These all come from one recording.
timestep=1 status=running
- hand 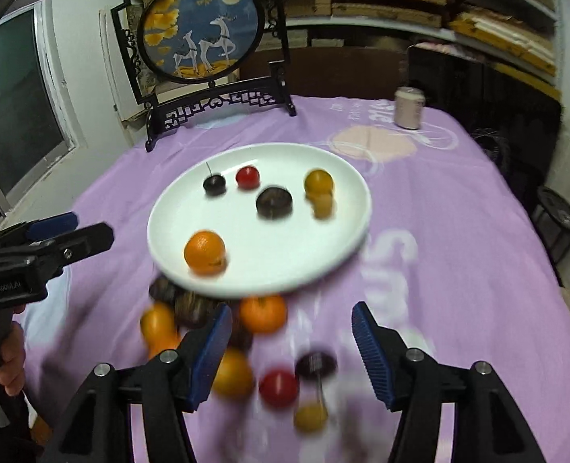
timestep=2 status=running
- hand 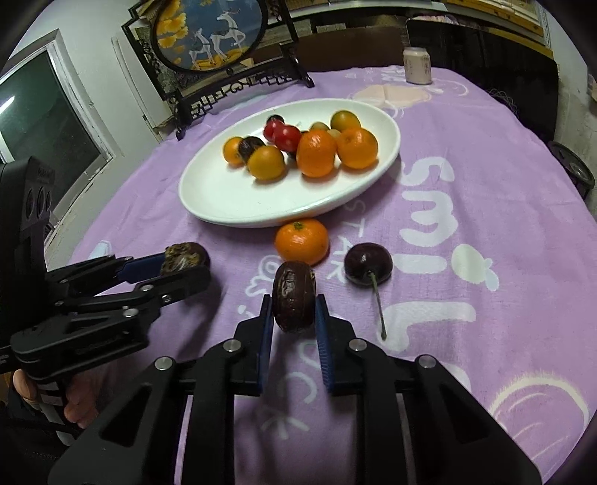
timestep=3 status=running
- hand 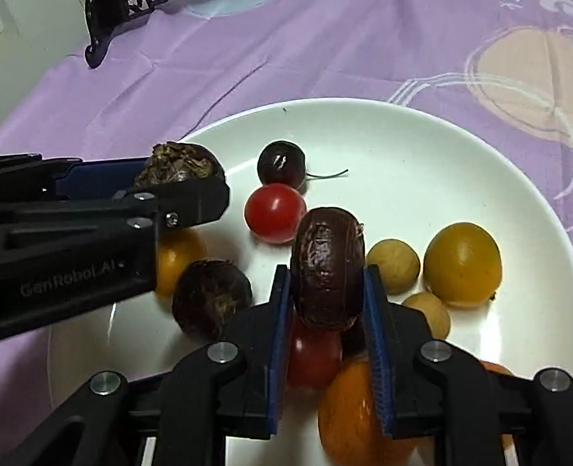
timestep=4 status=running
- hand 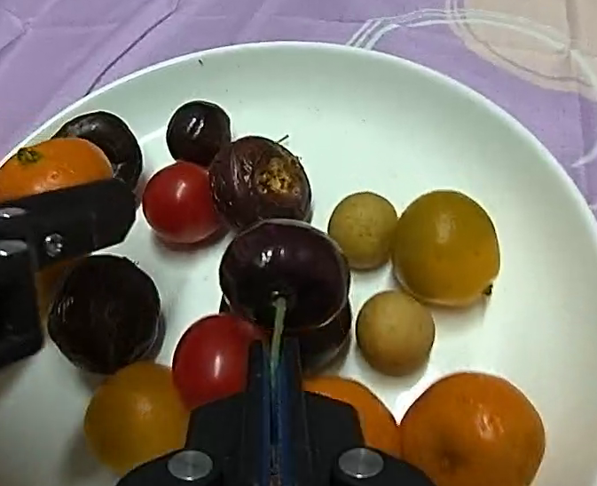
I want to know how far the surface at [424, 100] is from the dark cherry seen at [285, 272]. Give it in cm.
12.1
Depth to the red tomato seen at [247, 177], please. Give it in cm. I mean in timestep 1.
31.4
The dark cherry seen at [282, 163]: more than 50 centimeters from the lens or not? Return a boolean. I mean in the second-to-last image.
false
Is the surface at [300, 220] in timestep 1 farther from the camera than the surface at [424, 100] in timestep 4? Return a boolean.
true
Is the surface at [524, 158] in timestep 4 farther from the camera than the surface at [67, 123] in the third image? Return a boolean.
false
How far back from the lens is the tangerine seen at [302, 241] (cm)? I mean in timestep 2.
15.4
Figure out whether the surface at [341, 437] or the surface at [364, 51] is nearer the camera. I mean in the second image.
surface at [341, 437]
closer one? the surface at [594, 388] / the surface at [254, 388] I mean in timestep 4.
surface at [254, 388]
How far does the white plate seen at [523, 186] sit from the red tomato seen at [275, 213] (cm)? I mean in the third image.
12.4
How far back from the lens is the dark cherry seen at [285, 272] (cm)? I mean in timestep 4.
12.4
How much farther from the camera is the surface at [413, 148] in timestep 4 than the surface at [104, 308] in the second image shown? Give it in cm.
13.1
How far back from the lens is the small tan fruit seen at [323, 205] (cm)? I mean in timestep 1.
27.4
